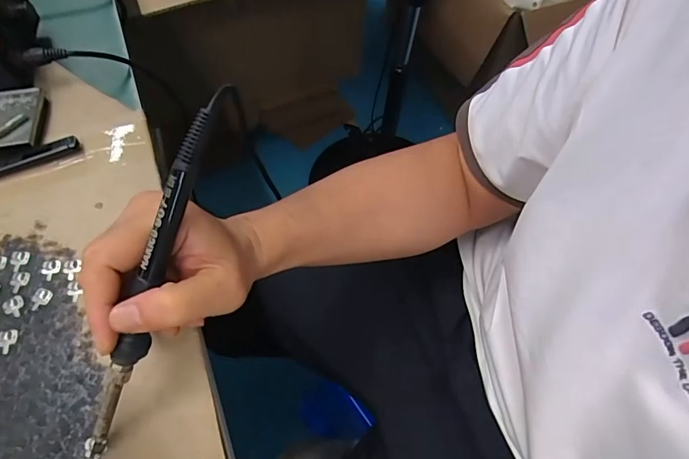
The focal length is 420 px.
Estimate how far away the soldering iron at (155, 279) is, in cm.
23.3
